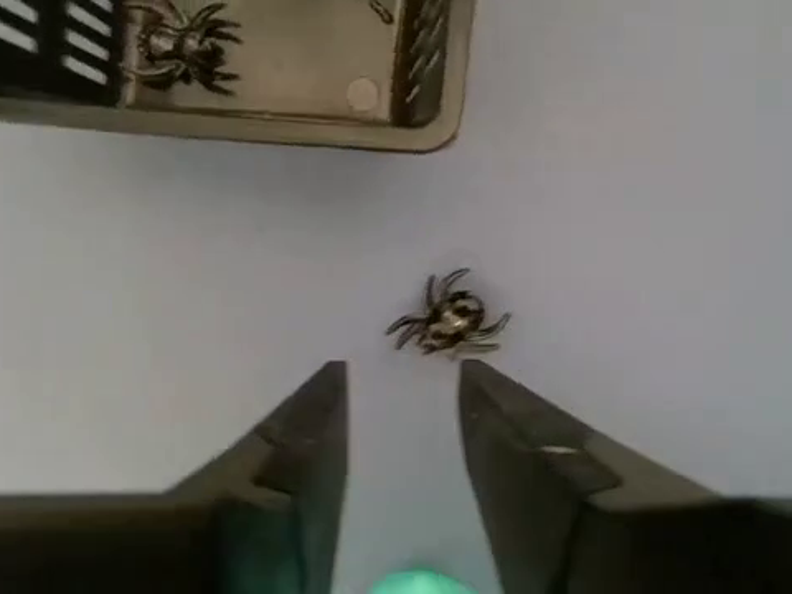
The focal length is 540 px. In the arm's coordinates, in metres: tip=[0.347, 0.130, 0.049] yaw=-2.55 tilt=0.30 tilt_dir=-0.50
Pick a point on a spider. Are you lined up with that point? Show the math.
Spider: at (447, 317)
Spot straight below the gripper: (417, 342)
Offset right in the picture ~ 0.009 m
Offset up in the picture ~ 0.008 m
Picture right, in the arm's axes = (cos(yaw), sin(yaw)) = (cos(-2.55), sin(-2.55)) = (-0.830, -0.558)
Picture up, in the arm's axes = (-sin(yaw), cos(yaw)) = (0.558, -0.830)
Move = offset right * picture right + offset up * picture up = 0.009 * (-0.830, -0.558) + 0.008 * (0.558, -0.830) = (-0.003, -0.012) m
Goal = tip + move = (0.347, 0.130) + (-0.003, -0.012) = (0.344, 0.118) m
Distance to move = sqrt((-0.003)**2 + (-0.012)**2) = 0.012 m
Lined up (within 0.02 m)? 0.012 < 0.02, so yes
